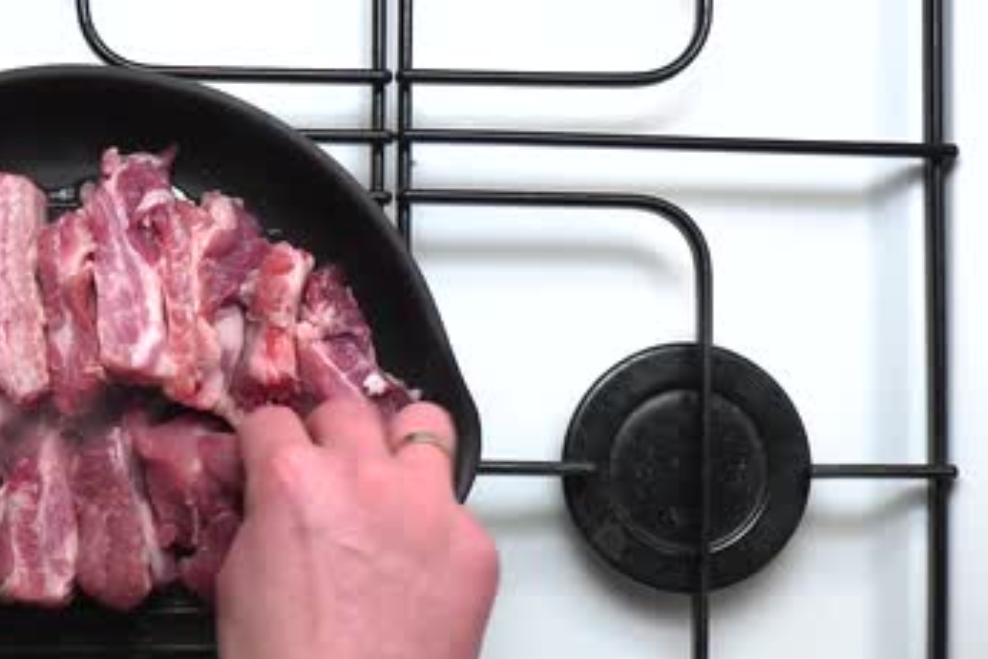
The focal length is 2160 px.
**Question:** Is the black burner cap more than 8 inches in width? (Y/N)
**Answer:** N

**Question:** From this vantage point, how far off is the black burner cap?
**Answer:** The depth of the black burner cap is 33.2 inches.

